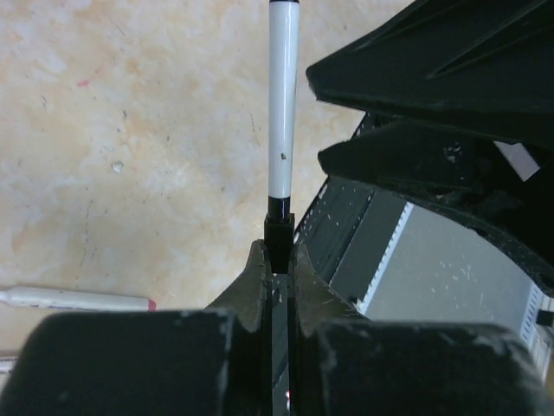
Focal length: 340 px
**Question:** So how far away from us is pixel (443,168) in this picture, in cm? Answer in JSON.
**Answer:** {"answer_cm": 15.2}

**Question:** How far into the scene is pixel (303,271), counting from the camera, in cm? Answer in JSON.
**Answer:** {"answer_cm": 10.7}

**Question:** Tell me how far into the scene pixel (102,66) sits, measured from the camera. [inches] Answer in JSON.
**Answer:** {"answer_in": 10.4}

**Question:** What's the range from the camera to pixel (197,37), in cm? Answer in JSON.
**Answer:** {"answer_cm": 30.9}

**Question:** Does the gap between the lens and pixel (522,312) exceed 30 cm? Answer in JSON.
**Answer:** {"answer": true}

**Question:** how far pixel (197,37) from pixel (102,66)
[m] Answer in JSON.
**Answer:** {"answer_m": 0.090}

